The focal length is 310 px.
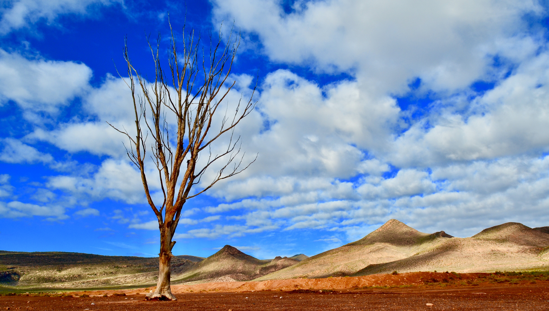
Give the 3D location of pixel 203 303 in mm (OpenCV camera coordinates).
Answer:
(-2709, 5609, 11719)

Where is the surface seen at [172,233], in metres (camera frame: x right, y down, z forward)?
(-4.83, 3.67, 14.54)

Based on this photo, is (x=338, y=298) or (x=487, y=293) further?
(x=487, y=293)

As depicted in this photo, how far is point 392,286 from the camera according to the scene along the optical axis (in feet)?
88.0

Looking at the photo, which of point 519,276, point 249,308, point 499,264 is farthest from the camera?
point 499,264

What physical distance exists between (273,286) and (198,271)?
49.9 meters

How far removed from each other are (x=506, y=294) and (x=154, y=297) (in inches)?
647

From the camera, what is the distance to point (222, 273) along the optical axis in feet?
228

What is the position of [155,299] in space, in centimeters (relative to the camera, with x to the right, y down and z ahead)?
(-503, 609, 1309)

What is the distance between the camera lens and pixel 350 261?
2050 inches

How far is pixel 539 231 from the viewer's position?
53844 mm

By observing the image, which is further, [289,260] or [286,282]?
[289,260]

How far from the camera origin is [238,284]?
3453 centimetres

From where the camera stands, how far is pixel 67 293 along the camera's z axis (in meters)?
26.9

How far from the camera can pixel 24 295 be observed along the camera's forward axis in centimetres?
2386

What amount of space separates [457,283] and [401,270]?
47.2ft

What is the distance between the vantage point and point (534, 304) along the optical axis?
9906 millimetres

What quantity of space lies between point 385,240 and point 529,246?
2482cm

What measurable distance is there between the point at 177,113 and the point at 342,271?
4031cm

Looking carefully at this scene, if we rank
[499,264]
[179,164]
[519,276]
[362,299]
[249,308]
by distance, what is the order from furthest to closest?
[499,264], [519,276], [179,164], [362,299], [249,308]

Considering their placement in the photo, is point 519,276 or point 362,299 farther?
point 519,276

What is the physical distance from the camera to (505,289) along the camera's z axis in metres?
18.7

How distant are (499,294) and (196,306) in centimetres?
1409
